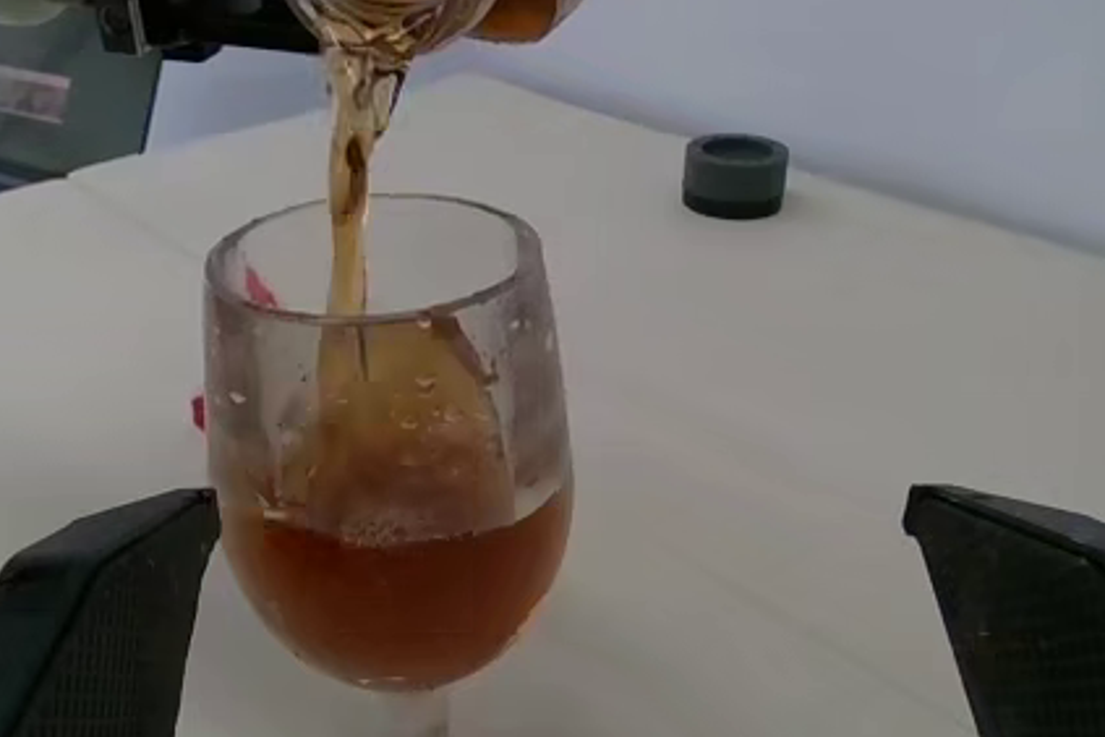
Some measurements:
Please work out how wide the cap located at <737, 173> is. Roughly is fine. 6cm
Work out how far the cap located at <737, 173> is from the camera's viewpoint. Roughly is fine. 65cm
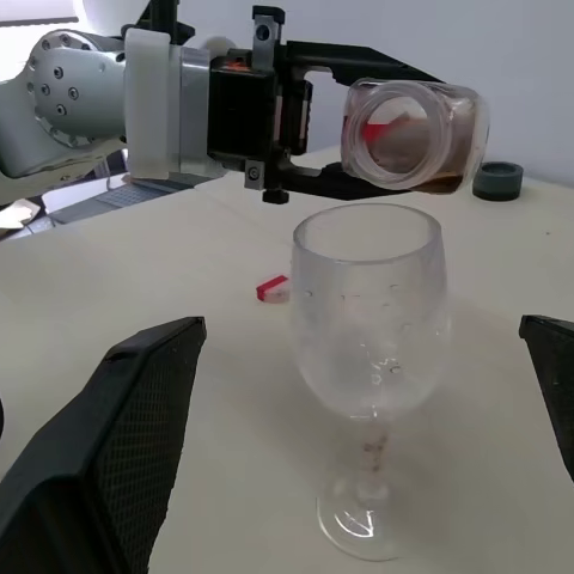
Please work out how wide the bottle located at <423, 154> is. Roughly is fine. 4cm
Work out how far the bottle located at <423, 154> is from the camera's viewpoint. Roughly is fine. 19cm
